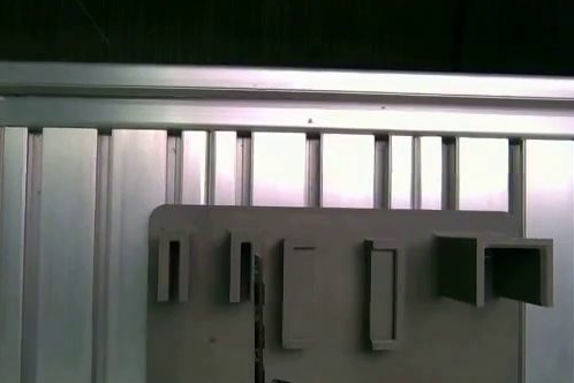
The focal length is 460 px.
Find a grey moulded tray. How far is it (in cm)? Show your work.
Pixel: (394, 316)
Edge pixels: (148, 340), (519, 349)
Size in the image = sqrt((519 - 148)^2 + (349 - 340)^2) = 371 px
Real size: about 20.8 cm
Depth = focal length * real size / size in the image = 460 * 20.8 / 371 = 25.8 cm
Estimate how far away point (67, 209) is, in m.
0.253
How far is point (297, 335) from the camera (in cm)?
24.1
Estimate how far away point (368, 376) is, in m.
0.251
